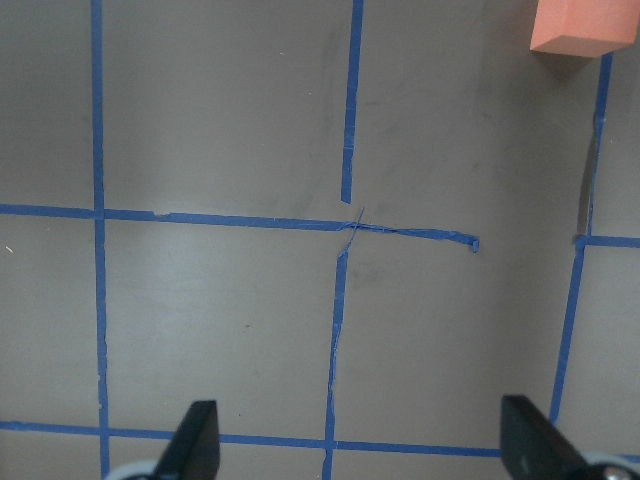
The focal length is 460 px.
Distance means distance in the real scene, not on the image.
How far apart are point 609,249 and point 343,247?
0.873 feet

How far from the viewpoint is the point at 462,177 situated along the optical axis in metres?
0.45

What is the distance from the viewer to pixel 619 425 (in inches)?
19.59

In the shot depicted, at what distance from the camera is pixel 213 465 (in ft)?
0.46

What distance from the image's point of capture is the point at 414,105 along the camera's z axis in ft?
1.45

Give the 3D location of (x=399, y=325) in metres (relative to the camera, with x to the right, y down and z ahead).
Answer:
(0.081, 0.087, 0.480)

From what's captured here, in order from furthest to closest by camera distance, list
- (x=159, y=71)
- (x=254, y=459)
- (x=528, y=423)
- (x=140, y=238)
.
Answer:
(x=254, y=459) > (x=140, y=238) > (x=159, y=71) > (x=528, y=423)

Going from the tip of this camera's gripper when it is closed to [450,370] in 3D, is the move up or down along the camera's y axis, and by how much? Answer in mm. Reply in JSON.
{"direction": "down", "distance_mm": 78}

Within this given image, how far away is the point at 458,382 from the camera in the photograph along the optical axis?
1.610 ft

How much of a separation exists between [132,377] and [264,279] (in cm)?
17.9

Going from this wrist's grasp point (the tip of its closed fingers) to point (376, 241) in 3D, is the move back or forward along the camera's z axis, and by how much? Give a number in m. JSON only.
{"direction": "forward", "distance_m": 0.304}

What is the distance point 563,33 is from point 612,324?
29.4 cm

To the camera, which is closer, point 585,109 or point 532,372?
point 585,109

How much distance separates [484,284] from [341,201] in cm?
16.8

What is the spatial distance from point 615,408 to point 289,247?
0.39m

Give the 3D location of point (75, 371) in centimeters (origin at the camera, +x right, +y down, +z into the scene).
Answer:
(-26.2, 13.8, 49.3)

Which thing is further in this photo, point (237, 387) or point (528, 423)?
point (237, 387)

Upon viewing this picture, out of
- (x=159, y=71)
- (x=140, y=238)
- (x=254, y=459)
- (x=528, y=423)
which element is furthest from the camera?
(x=254, y=459)

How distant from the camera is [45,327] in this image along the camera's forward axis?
0.48 meters

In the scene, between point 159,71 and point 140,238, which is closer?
point 159,71

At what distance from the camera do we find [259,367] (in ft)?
1.61

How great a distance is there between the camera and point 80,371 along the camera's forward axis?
493mm

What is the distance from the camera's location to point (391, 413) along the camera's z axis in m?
0.50

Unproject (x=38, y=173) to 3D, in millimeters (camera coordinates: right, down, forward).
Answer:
(-278, -67, 456)

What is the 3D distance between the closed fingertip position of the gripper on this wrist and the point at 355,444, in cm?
38.2

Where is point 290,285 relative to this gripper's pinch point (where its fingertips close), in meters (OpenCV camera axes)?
(-0.044, -0.013, 0.313)

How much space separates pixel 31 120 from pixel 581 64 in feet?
1.73
